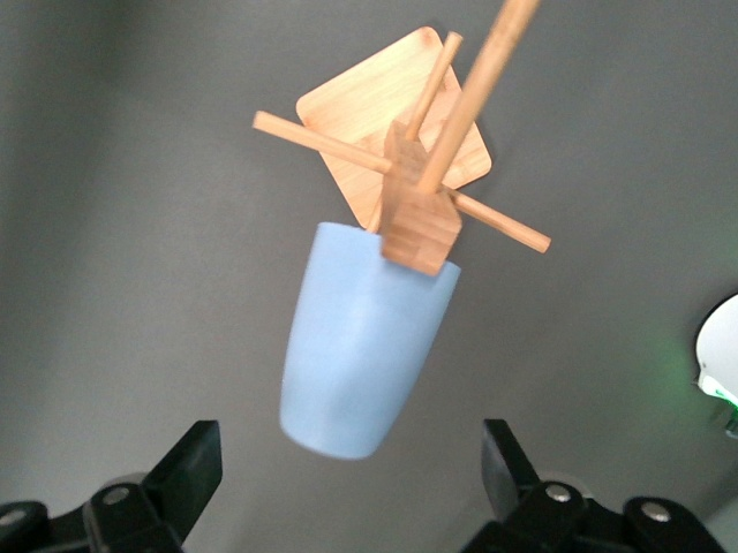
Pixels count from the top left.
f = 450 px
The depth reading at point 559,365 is 60 centimetres.
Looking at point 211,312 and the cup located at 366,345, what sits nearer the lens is the cup located at 366,345.
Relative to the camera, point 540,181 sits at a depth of 50 centimetres.
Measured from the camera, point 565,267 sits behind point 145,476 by 42 centimetres.
